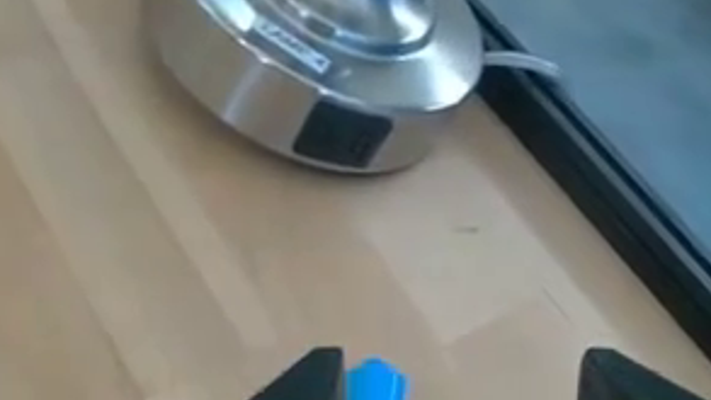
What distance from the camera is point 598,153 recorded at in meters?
0.33

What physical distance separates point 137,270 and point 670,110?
6.730 feet

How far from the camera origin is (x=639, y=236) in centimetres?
31.2

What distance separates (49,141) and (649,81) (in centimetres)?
208.6

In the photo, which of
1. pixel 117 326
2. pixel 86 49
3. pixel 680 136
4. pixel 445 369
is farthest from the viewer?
pixel 680 136

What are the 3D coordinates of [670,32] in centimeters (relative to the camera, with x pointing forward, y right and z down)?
(237.6, 93.6, -49.3)

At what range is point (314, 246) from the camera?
26.2 centimetres

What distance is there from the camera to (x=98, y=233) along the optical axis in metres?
0.23

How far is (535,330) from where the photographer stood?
0.27m

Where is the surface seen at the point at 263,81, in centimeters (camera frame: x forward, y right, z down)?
(25.4, -2.9, -3.7)

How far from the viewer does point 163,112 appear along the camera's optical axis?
0.906 feet

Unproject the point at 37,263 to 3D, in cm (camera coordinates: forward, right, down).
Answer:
(22.1, -8.7, 1.8)

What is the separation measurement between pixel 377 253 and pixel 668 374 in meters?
0.12

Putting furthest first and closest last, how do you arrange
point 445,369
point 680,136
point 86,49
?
1. point 680,136
2. point 86,49
3. point 445,369

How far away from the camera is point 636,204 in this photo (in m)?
0.31

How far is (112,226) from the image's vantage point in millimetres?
238

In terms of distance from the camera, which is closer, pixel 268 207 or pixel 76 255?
pixel 76 255

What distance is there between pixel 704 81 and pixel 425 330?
7.372 ft

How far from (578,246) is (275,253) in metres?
0.13

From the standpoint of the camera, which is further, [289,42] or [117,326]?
[289,42]

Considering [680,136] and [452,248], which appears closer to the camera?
[452,248]

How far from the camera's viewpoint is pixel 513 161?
1.097 feet

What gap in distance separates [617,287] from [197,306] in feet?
0.55
